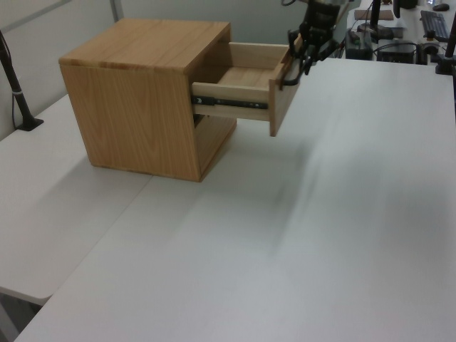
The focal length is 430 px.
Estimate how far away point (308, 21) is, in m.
1.024
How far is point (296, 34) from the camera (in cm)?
106.2
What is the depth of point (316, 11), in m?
1.004
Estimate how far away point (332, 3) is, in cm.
98.3
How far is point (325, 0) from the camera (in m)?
0.980
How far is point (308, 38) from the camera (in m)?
1.051
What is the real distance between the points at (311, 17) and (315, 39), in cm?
6.1
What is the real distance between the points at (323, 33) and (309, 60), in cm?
7.7
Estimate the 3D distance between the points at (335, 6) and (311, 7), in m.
0.057
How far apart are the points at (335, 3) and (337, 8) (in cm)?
4.4
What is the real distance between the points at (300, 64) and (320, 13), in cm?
13.8
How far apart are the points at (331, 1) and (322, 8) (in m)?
0.025
